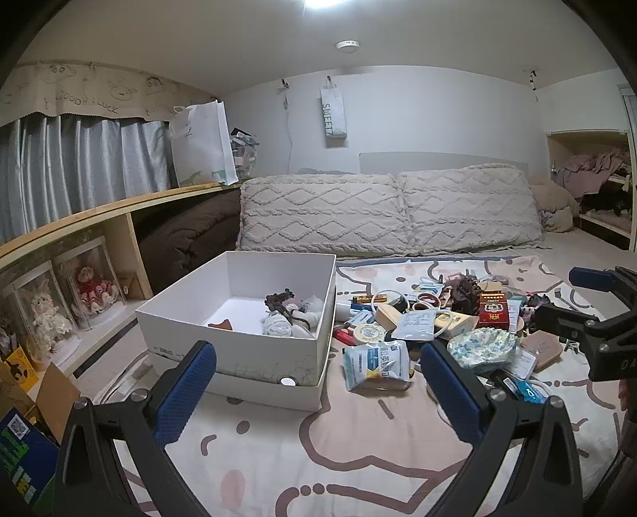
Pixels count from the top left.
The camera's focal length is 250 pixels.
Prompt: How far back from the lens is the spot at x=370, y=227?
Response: 0.861 metres

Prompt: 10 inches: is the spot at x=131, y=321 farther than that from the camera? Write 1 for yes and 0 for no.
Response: 1

